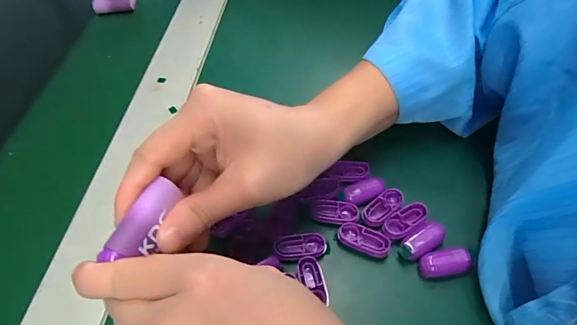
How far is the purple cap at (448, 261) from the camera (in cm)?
24.3
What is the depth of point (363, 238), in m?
0.250
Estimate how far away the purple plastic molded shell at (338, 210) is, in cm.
26.5
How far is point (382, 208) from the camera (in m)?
0.261
